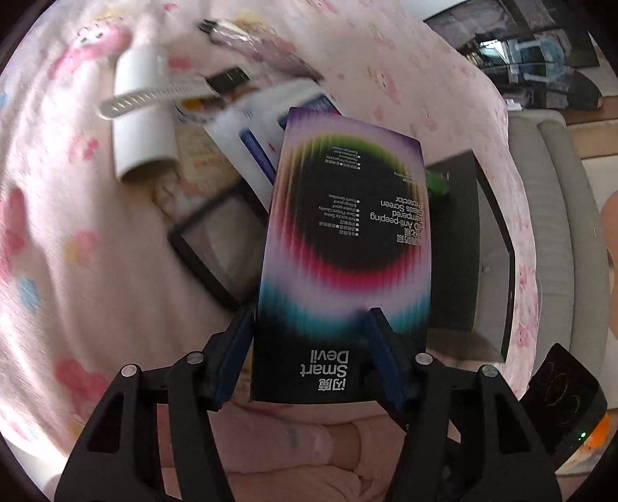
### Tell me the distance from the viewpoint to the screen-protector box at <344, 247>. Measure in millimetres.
123 millimetres.

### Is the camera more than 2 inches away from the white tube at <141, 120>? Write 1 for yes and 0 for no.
1

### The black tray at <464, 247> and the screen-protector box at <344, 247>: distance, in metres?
0.152 metres.

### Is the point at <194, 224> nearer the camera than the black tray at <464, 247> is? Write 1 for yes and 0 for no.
1

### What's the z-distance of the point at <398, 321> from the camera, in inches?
4.8 inches.

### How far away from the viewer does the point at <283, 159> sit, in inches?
5.0 inches.

